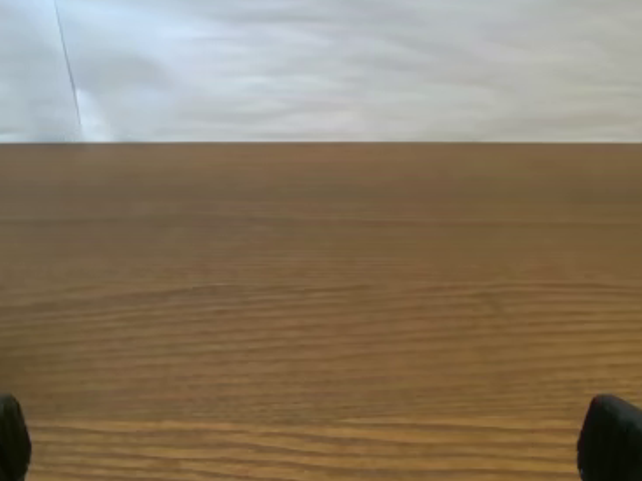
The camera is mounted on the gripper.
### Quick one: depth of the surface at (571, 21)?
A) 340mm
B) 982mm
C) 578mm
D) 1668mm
C

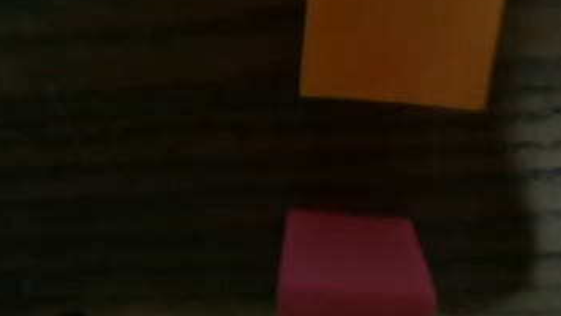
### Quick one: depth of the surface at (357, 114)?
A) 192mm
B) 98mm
B

